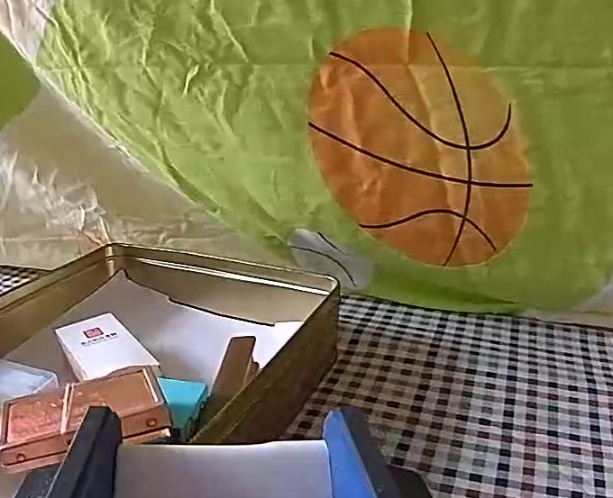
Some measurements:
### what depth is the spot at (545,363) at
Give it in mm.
351 mm

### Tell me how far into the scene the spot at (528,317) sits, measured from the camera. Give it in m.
0.409 m

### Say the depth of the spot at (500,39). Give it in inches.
12.8 in

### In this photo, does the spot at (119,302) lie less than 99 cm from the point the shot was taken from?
yep

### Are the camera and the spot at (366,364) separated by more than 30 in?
nope

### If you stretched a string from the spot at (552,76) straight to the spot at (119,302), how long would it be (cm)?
35.3 cm

